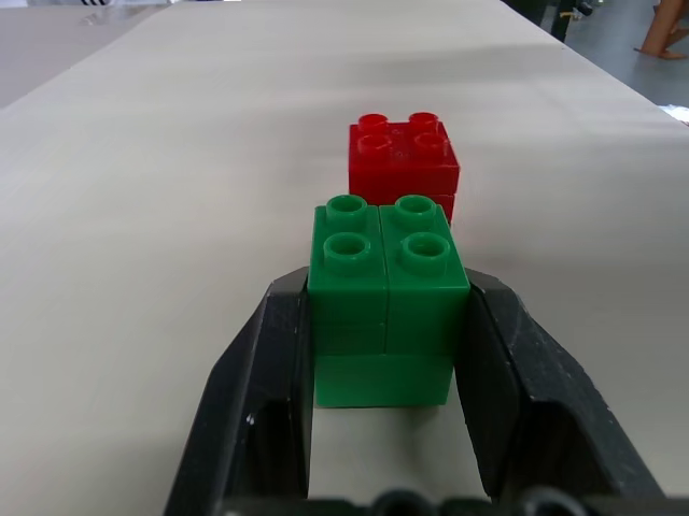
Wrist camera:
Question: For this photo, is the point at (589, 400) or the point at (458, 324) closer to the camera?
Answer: the point at (589, 400)

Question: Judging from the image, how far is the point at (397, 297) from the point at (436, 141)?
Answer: 2.8 inches

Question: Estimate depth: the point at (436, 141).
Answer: 5.2 inches

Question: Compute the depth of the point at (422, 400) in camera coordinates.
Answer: 3.9 inches

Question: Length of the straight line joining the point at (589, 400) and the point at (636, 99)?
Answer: 9.9 inches

